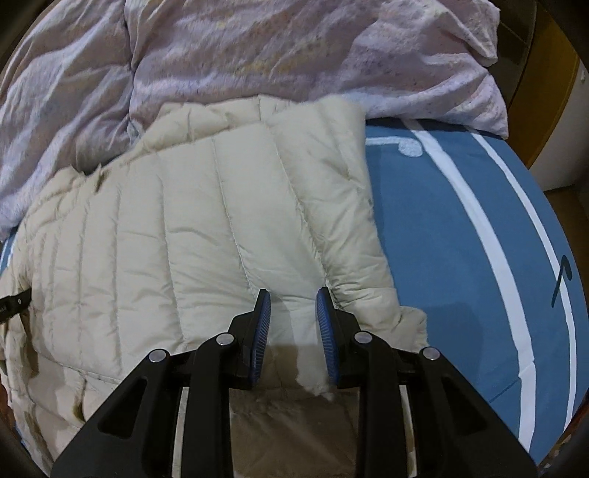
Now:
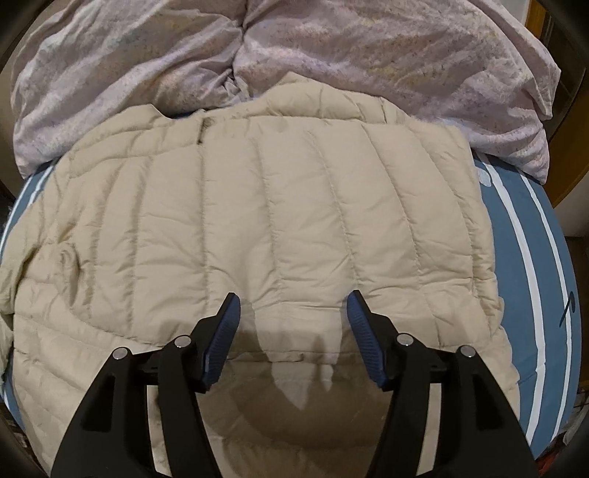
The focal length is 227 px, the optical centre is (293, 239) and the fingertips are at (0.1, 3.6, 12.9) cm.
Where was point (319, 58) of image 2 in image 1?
[190, 79]
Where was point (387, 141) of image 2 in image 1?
[251, 144]
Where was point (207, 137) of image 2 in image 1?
[102, 191]
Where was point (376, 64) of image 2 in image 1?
[242, 64]
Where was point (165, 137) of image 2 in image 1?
[77, 196]
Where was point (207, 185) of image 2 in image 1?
[102, 236]
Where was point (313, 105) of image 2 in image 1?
[182, 131]
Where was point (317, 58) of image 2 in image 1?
[188, 80]
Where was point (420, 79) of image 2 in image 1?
[296, 59]
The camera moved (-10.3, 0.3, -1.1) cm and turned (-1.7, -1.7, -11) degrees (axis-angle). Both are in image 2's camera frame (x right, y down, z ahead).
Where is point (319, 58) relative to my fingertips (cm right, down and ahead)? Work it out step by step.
Same point in image 1: (190, 79)
Lens distortion: too large to triangulate
Estimated depth ≈ 19.5 cm
Right of the camera ≈ 2.9 cm
Down from the camera ≈ -20.4 cm
From the fingertips = (right, down, depth) - fingertips = (2.9, -20.4, 19.5) - (0.1, 3.6, 12.9) = (2.8, -24.0, 6.6) cm
Between the fingers? no
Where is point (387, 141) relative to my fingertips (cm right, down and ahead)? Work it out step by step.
Same point in image 1: (251, 144)
Lens distortion: too large to triangulate
Estimated depth ≈ 16.7 cm
Right of the camera ≈ 7.9 cm
Down from the camera ≈ -8.2 cm
From the fingertips = (right, down, depth) - fingertips = (7.9, -8.2, 16.7) - (0.1, 3.6, 12.9) = (7.8, -11.8, 3.8) cm
Between the fingers? no
